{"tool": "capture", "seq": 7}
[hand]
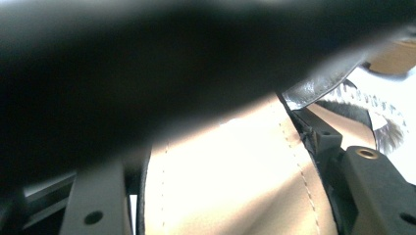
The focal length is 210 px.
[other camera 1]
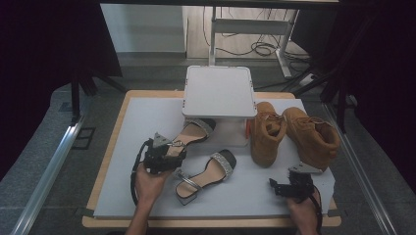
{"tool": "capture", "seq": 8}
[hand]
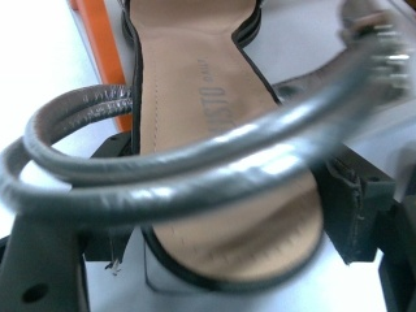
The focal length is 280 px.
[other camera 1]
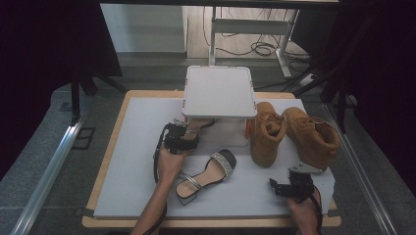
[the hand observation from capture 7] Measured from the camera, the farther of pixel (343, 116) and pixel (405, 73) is pixel (405, 73).
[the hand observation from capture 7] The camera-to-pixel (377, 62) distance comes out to 26.3 centimeters.
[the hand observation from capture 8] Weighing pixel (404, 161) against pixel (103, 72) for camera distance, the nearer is pixel (103, 72).
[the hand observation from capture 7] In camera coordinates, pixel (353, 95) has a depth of 18.9 centimeters.
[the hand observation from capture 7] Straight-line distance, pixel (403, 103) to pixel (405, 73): 6.1 centimeters.
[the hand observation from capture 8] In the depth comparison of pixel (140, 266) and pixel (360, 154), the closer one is pixel (140, 266).
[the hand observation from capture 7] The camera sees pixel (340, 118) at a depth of 21.5 centimeters.
